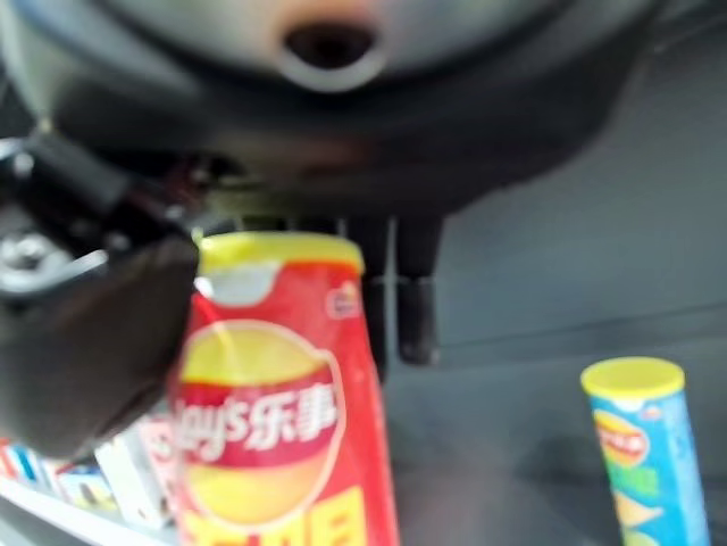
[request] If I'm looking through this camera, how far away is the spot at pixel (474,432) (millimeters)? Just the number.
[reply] 517
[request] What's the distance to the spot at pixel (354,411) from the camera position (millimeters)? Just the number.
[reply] 90
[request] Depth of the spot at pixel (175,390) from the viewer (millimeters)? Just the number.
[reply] 84
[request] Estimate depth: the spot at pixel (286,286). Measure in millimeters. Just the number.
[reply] 84
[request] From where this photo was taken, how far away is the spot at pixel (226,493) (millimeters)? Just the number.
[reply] 75
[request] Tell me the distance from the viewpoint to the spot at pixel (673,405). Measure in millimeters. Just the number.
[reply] 243
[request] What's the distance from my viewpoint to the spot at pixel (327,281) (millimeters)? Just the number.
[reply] 90
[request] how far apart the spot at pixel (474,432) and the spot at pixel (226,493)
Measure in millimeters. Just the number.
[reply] 514
